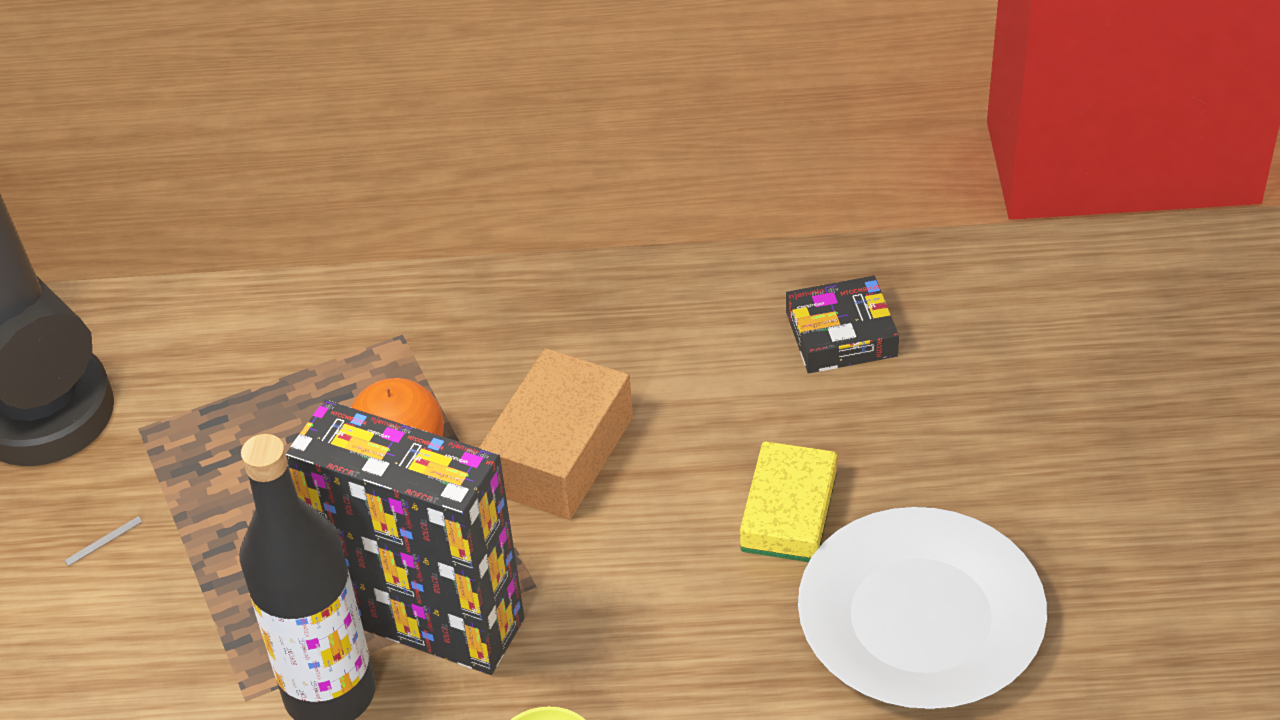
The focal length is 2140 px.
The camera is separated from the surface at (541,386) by 187 cm.
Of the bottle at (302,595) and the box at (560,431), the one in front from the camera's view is the bottle.
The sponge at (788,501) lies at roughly 180 cm from the camera.
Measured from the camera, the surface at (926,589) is 176 cm away.
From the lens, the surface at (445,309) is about 202 cm away.
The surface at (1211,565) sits 177 cm from the camera.
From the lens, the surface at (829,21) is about 369 cm away.
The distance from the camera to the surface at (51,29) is 379 cm.
